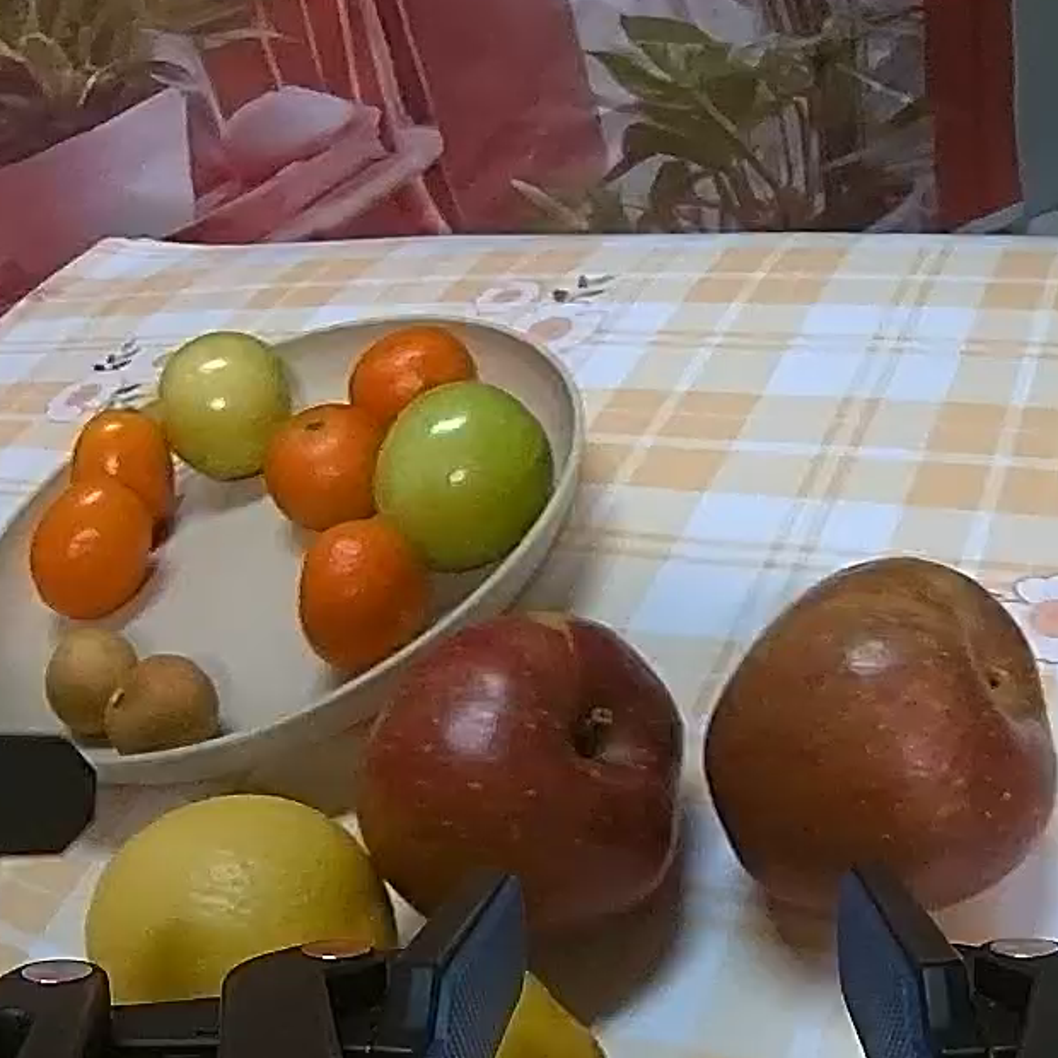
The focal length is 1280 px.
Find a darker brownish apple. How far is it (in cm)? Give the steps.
Pixel: (886, 729)
Endpoints: (712, 798), (1041, 688)
Size in the image = sqrt((1041 - 712)^2 + (798 - 688)^2) = 347 px
True size: about 6.1 cm
Distance = focal length * true size / size in the image = 1280 * 6.1 / 347 = 22.5 cm
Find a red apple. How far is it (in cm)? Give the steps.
Pixel: (526, 744)
Endpoints: (363, 767), (680, 777)
Size in the image = sqrt((680 - 363)^2 + (777 - 767)^2) = 317 px
True size: about 5.9 cm
Distance = focal length * true size / size in the image = 1280 * 5.9 / 317 = 23.8 cm
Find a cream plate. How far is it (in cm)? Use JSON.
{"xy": [222, 575], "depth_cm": 36.4}
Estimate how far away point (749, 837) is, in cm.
22.0
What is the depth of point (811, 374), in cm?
38.8
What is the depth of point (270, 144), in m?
0.718
